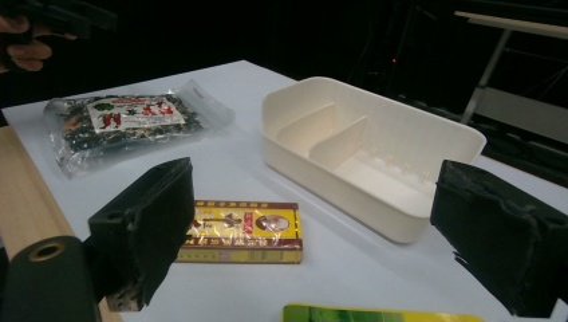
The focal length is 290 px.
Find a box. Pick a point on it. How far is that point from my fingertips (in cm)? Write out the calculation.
Where the fingertips would meet: at (306, 182), depth ≈ 11.2 cm
Box: at (243, 231), depth ≈ 27.0 cm
Forward = object depth - fingertip depth = 27.0 - 11.2 = 15.8 cm
Right of the fingertips ≈ -4.6 cm
Down from the fingertips ≈ 5.7 cm
Straight-line distance = sqrt(forward^2 + right^2 + down^2) = sqrt(15.8^2 + (-4.6)^2 + 5.7^2) = 17.4 cm
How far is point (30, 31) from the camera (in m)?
0.326
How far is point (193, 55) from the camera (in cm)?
133.5
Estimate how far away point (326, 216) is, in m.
0.326
